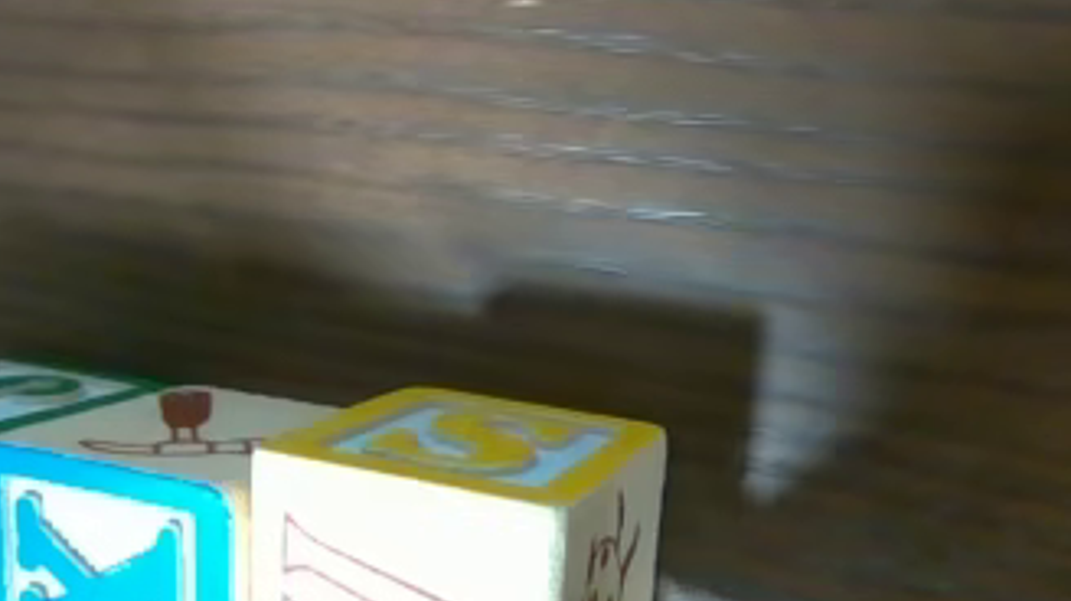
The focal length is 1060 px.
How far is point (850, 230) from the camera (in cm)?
10.0
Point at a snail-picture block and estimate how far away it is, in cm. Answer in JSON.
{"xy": [455, 504], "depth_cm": 8.3}
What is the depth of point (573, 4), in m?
0.105
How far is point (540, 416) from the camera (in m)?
0.107
